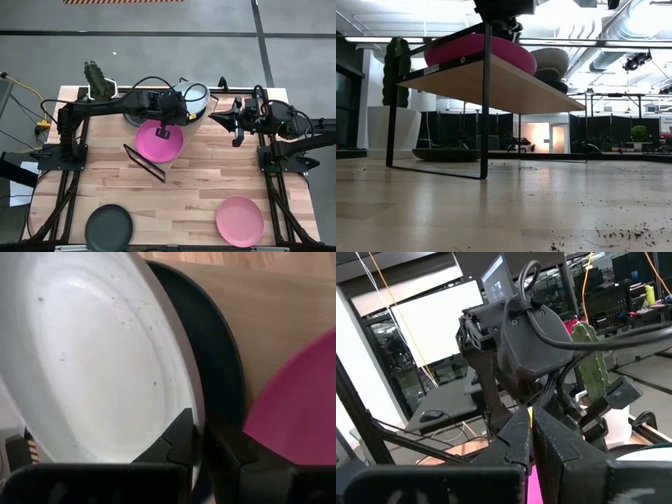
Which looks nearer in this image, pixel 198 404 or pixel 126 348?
pixel 198 404

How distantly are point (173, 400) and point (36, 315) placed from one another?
0.11 meters

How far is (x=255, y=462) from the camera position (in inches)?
2.26

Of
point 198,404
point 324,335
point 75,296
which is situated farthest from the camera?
point 75,296

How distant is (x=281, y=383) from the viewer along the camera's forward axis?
12.0cm

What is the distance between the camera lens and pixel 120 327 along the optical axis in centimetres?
11.8

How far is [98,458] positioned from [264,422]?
117mm

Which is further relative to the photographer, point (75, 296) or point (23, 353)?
point (23, 353)

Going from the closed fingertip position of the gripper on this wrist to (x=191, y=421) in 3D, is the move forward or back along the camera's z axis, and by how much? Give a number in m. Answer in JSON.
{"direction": "back", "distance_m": 0.022}

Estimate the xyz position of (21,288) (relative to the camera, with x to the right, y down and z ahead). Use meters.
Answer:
(-0.091, -0.056, 0.146)

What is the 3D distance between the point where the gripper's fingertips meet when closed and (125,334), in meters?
0.06

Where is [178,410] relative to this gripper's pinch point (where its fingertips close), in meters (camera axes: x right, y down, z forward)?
(-0.011, -0.004, 0.003)

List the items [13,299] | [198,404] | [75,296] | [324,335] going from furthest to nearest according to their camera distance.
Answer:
[13,299] > [75,296] > [324,335] > [198,404]

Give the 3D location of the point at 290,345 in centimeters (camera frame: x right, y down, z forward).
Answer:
(7.7, -2.0, 13.7)

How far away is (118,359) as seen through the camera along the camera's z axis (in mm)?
128

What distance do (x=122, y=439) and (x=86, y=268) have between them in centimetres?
10.0

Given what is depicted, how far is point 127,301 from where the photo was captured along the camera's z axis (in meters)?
0.11

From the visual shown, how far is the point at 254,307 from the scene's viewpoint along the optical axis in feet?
0.49

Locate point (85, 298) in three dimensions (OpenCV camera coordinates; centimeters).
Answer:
(-4.4, -4.3, 12.5)

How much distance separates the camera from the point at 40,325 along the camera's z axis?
155 mm

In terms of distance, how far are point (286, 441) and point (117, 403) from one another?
0.341 ft

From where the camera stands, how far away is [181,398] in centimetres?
10.4

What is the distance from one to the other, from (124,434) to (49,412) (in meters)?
0.07

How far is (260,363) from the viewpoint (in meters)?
0.15

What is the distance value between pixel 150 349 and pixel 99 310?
0.04 meters

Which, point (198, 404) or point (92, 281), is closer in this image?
point (198, 404)

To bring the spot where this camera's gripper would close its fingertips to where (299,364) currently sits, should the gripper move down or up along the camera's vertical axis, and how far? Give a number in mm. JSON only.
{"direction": "up", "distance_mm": 27}
